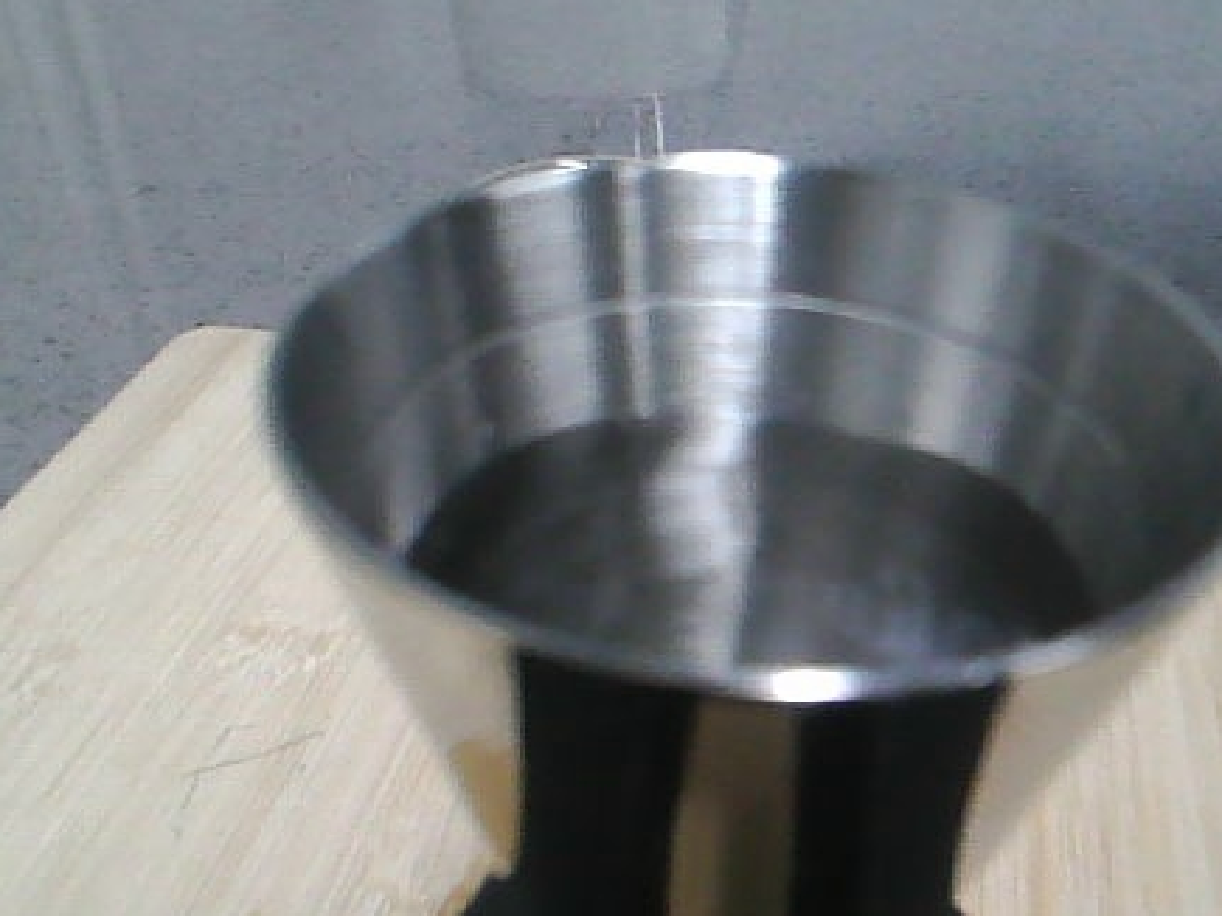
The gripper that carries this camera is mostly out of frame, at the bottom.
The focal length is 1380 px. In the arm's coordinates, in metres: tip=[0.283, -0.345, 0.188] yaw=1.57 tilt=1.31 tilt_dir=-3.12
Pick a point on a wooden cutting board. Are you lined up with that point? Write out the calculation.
Wooden cutting board: pixel (139, 830)
Spot straight below the gripper: (707, 899)
Error right in the image ≈ -0.082 m
Error up in the image ≈ 0.059 m
Image right, in the arm's axes = (cos(yaw), sin(yaw)) = (cos(1.57), sin(1.57)) = (0.001, 1.000)
Image up, in the arm's axes = (-sin(yaw), cos(yaw)) = (-1.000, 0.001)
Move = error right × image right + error up × image up = -0.082 × (0.001, 1.000) + 0.059 × (-1.000, 0.001) = (-0.059, -0.082) m
Goal = tip + move = (0.283, -0.345) + (-0.059, -0.082) = (0.224, -0.427) m
Length of the move = √((-0.059)² + (-0.082)²) = 0.101 m
Lined up (within 0.02 m)? 0.101 ≥ 0.02, so no
